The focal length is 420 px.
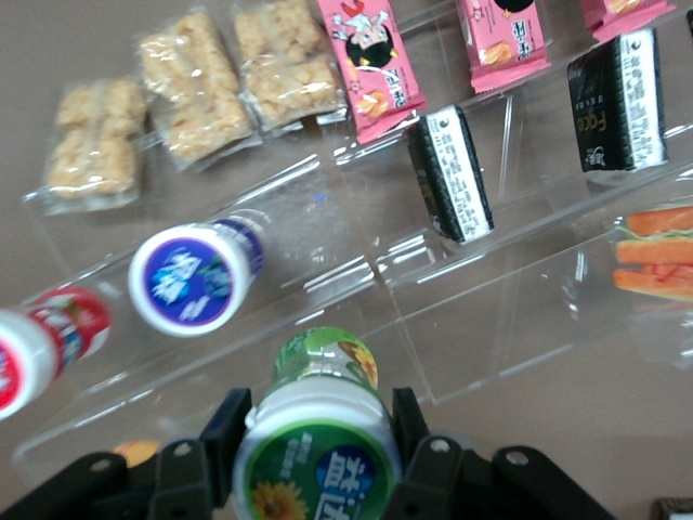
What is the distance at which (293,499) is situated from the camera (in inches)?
4.97

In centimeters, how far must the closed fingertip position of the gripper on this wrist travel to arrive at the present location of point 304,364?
1.6

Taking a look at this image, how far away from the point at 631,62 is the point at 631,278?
0.386 feet

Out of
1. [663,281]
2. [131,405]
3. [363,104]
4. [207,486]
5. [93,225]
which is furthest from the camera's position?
[93,225]

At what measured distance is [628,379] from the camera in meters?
0.41

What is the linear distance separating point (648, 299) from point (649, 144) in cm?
8.6

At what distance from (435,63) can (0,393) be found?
14.71 inches

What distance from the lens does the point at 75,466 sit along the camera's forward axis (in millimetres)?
97

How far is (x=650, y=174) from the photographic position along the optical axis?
0.759ft

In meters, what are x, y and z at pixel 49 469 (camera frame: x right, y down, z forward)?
(-0.174, 0.121, 0.239)

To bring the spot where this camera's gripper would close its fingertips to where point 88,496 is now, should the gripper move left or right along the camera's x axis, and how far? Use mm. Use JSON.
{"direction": "left", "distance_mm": 48}

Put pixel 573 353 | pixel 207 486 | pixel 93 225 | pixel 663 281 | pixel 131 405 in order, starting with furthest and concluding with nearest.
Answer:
pixel 573 353, pixel 93 225, pixel 131 405, pixel 663 281, pixel 207 486

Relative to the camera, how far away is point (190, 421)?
341 mm

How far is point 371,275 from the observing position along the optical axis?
0.38 metres

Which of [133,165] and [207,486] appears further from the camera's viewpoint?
[133,165]

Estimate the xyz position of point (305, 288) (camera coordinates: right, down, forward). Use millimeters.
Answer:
(-41, 25, 379)

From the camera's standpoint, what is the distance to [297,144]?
36.0cm

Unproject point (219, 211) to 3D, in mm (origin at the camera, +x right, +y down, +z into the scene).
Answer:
(-116, -43, 366)

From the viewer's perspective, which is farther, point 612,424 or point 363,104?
point 612,424

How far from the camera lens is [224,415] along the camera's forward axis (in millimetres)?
125

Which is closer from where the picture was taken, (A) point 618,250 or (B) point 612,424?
(A) point 618,250

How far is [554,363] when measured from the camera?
1.323 feet

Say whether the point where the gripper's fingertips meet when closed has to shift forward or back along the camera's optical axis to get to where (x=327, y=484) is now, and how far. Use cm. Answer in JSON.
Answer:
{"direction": "back", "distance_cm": 2.9}

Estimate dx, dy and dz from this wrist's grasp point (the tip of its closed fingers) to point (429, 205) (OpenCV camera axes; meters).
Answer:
(0.058, -0.088, 0.106)

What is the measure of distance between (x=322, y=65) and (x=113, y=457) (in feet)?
0.92

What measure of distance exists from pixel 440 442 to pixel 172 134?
0.978 feet

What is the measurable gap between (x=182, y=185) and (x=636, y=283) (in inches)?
13.38
